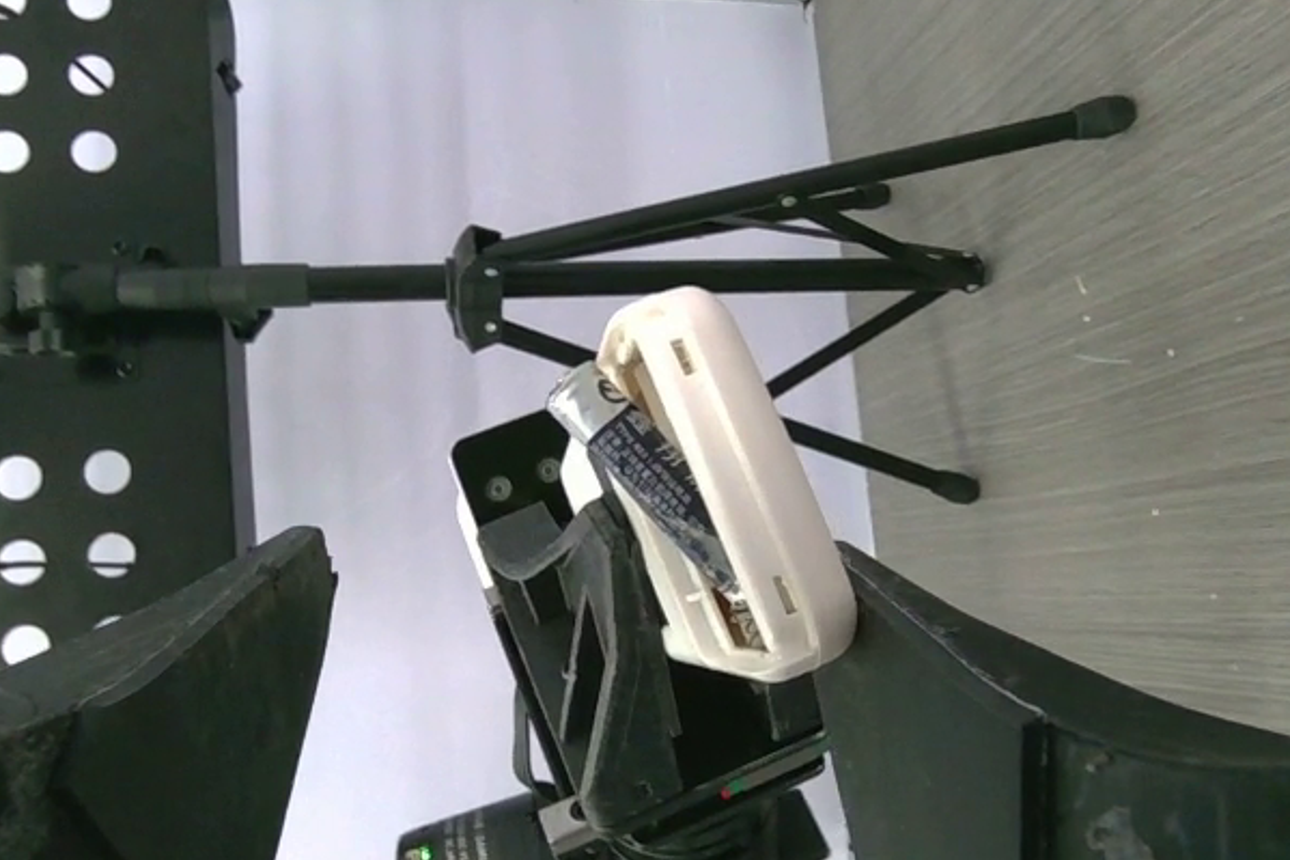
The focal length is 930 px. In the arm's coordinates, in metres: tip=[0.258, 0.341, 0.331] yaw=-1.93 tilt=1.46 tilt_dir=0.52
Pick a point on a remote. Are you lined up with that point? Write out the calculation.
Remote: at (741, 503)
Where the gripper would land if lowered vertically: (652, 559)
Error right in the image ≈ 0.035 m
Error up in the image ≈ 0.018 m
Image right, in the arm's axes = (cos(yaw), sin(yaw)) = (cos(-1.93), sin(-1.93)) = (-0.352, -0.936)
Image up, in the arm's axes = (-sin(yaw), cos(yaw)) = (0.936, -0.352)
Move = error right × image right + error up × image up = 0.035 × (-0.352, -0.936) + 0.018 × (0.936, -0.352) = (0.005, -0.039) m
Goal = tip + move = (0.258, 0.341) + (0.005, -0.039) = (0.263, 0.302) m
Length of the move = √(0.005² + (-0.039)²) = 0.039 m
Lined up (within 0.02 m)? 0.039 ≥ 0.02, so no
